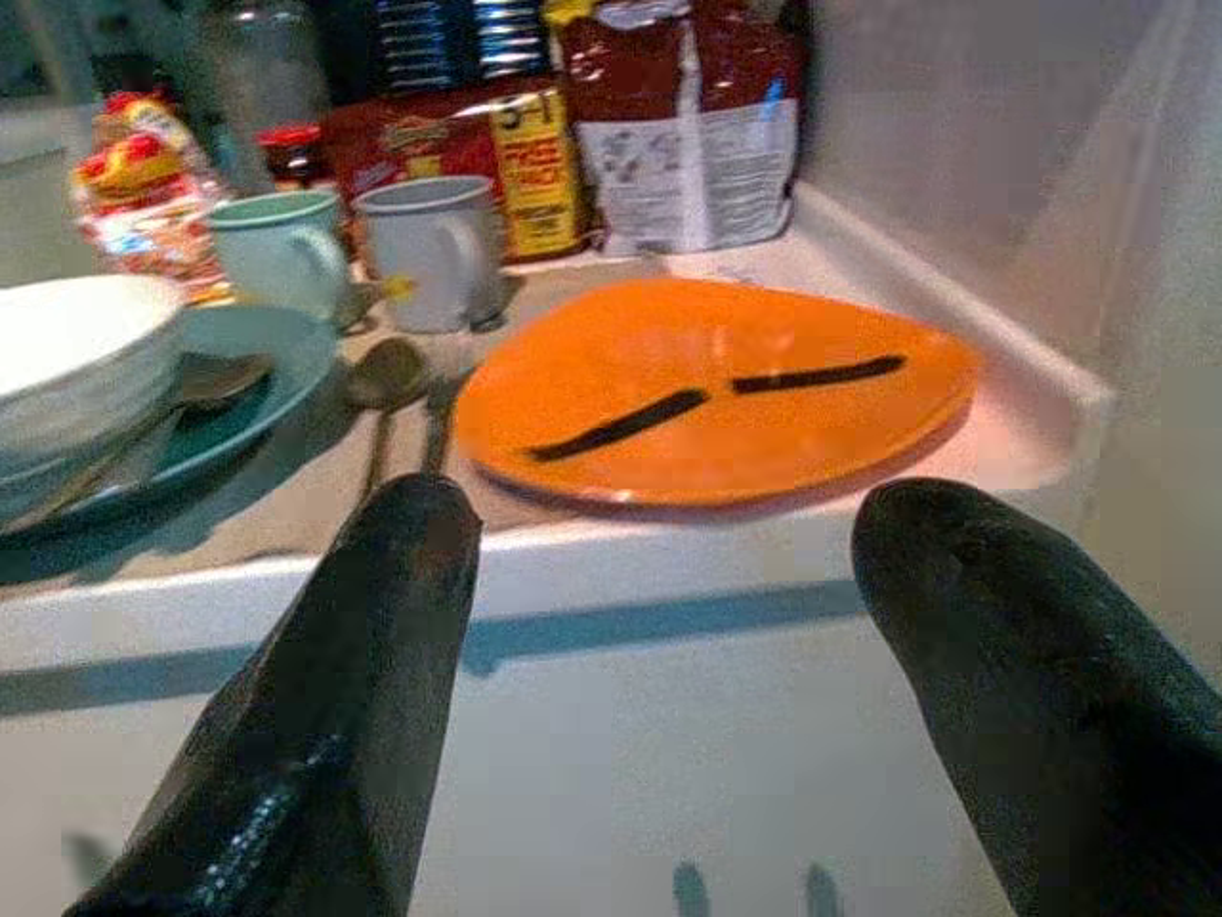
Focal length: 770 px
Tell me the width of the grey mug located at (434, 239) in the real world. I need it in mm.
approx. 75 millimeters

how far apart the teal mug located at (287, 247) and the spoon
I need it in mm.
approx. 113 millimeters

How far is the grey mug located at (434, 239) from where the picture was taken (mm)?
approx. 429 millimeters

